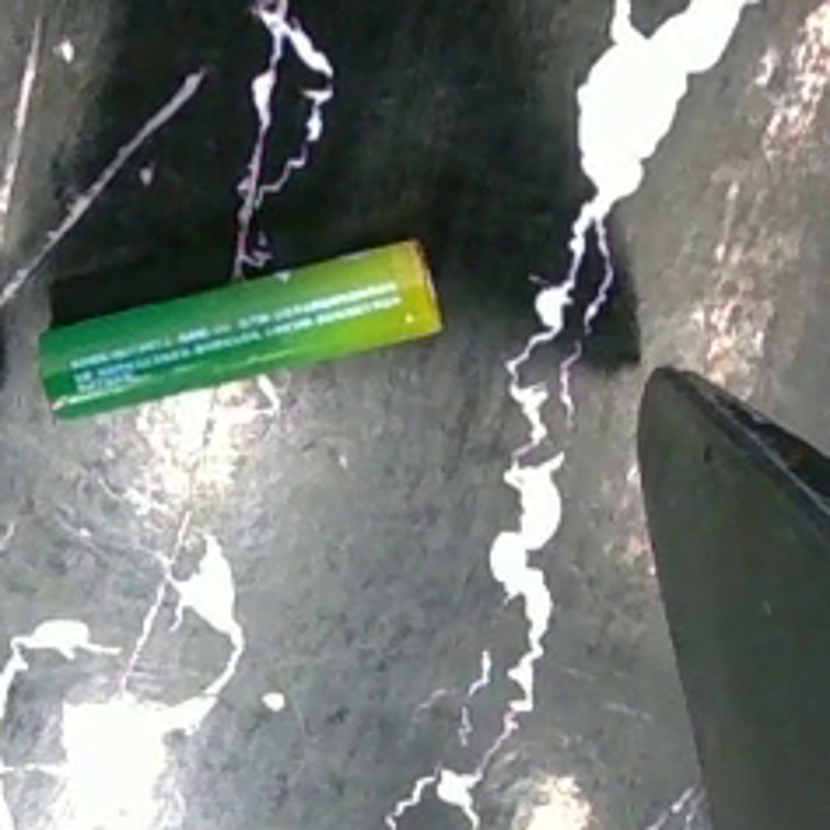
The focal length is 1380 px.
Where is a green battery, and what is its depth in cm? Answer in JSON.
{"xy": [355, 302], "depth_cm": 14.6}
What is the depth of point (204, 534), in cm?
16.6
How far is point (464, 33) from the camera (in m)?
0.143
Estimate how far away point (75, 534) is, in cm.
16.5
